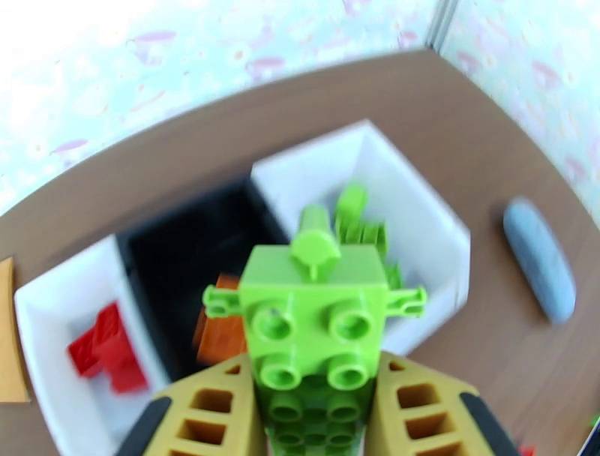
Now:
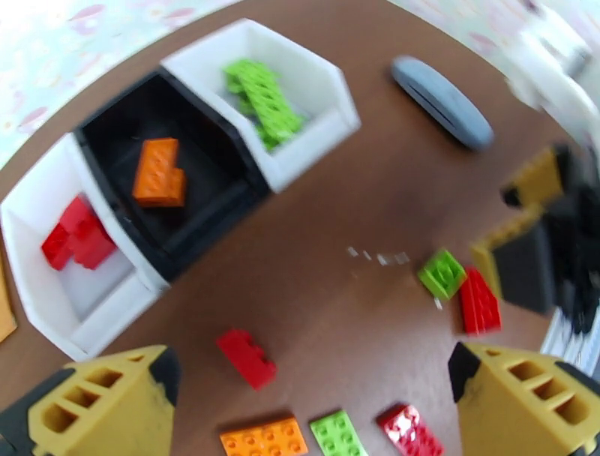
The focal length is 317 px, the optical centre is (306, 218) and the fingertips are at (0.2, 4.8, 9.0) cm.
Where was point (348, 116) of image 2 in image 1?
[460, 294]
